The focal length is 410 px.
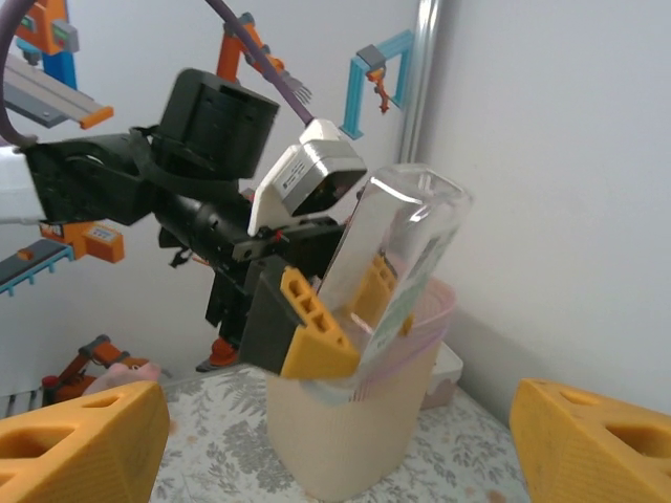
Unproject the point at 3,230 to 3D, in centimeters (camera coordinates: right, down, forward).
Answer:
(-51.0, -3.2, 62.6)

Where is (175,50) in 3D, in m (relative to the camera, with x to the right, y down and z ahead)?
(-0.258, -0.320, 0.656)

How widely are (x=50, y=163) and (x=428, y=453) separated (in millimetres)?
678

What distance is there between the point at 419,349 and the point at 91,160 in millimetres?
413

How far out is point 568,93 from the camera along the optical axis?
667 millimetres

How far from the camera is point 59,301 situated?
70.4cm

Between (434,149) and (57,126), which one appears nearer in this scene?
(57,126)

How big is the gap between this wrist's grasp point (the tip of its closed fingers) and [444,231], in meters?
0.127

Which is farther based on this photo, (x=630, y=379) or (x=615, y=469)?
(x=630, y=379)

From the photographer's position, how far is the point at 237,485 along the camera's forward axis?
60.4 cm

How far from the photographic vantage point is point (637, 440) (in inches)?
2.80

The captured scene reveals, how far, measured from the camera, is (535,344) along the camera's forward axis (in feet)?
2.485

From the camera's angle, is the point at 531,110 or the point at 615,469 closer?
the point at 615,469

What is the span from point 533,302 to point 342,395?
2.071 feet

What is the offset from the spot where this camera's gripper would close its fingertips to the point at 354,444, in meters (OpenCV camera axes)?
(0.024, 0.223, 0.451)

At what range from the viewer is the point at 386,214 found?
196mm

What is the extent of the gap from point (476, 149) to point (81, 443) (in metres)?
0.875

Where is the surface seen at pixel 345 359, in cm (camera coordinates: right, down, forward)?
(0.5, 5.8, 22.0)

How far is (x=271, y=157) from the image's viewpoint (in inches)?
31.61

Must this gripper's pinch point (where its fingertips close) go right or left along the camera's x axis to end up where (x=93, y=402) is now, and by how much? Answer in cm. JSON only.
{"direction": "left", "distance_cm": 4.8}

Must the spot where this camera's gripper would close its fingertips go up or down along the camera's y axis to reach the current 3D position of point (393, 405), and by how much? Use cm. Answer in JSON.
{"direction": "down", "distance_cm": 17.2}

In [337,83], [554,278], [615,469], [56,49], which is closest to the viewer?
[615,469]

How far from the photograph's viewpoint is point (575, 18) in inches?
25.62

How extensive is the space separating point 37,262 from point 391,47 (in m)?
0.755

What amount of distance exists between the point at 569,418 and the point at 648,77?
69.1 cm

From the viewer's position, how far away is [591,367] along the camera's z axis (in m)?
0.669

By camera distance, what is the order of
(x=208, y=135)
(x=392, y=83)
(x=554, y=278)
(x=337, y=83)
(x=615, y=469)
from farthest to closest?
1. (x=392, y=83)
2. (x=337, y=83)
3. (x=554, y=278)
4. (x=208, y=135)
5. (x=615, y=469)
